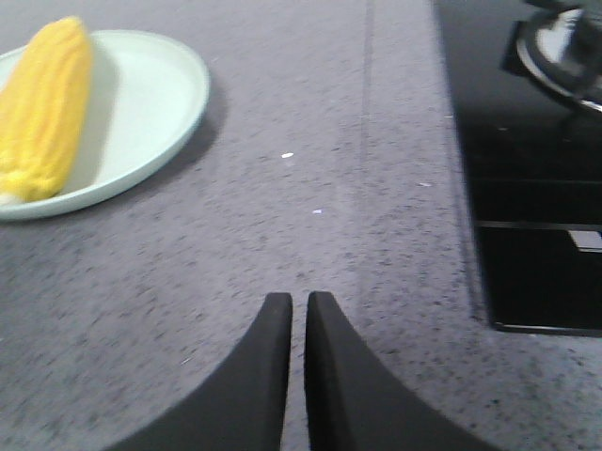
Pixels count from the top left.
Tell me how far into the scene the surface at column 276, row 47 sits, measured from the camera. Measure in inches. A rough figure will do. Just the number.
16
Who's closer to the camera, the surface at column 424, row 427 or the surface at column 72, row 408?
surface at column 424, row 427
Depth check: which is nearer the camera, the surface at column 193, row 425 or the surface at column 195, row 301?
surface at column 193, row 425
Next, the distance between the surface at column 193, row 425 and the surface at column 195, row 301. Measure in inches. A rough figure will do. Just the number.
7
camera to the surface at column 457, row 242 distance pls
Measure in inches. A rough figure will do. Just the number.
10
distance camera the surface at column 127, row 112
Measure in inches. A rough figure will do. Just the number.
13
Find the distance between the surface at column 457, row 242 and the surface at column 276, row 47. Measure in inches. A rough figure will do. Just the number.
10
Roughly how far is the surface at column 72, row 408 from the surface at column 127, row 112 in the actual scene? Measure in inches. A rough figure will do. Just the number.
8
